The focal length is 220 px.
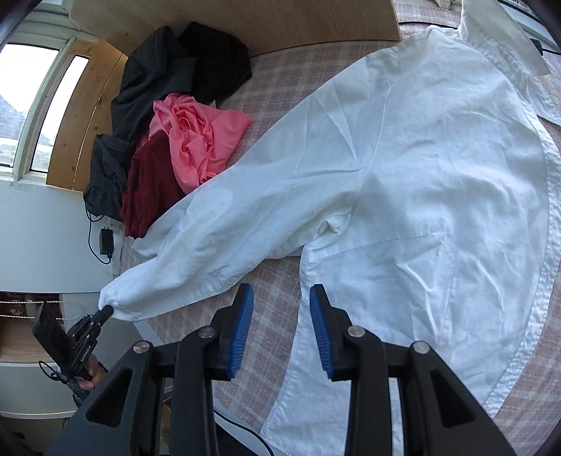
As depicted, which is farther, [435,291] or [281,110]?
[281,110]

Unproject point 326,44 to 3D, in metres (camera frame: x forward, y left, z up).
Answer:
(0.229, -0.063, 0.258)

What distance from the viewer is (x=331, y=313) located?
91 millimetres

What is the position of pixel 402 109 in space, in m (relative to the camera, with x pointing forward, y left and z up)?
(0.178, -0.123, 0.121)

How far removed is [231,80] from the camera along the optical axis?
28.6 centimetres

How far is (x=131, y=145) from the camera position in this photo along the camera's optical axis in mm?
348

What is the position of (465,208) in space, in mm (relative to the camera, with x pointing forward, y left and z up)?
(136, -151, 17)

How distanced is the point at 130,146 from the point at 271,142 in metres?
0.311

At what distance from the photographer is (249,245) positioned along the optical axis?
237 mm

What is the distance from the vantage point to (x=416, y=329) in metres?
0.158

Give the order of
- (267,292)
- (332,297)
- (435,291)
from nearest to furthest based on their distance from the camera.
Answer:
(435,291) → (332,297) → (267,292)

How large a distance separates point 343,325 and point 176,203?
252mm

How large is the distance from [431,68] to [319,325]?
27.1cm

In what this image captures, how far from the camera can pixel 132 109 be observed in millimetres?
321

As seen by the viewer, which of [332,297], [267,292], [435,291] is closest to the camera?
[435,291]

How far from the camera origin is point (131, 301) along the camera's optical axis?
0.839 ft

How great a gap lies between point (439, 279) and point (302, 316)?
0.467ft

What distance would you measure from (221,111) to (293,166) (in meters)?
0.145

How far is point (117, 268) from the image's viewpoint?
1.802 ft

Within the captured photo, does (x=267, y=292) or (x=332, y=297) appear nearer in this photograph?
(x=332, y=297)

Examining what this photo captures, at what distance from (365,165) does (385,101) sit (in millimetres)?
79

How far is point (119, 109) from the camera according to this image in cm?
33.1

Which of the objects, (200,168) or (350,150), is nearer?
(350,150)
